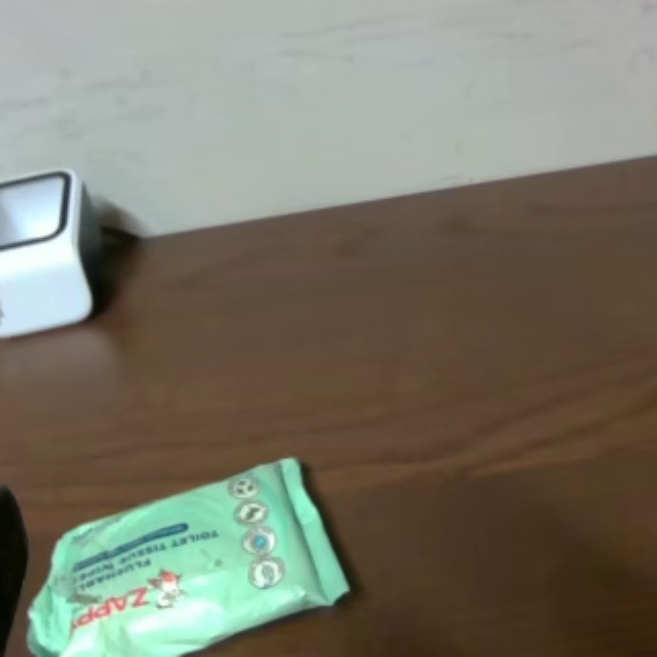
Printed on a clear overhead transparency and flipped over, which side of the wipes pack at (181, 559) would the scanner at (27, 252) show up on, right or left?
right
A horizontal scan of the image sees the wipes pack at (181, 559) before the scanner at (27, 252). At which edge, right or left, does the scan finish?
left
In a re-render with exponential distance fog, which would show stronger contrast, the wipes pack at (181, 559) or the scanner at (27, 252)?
the wipes pack
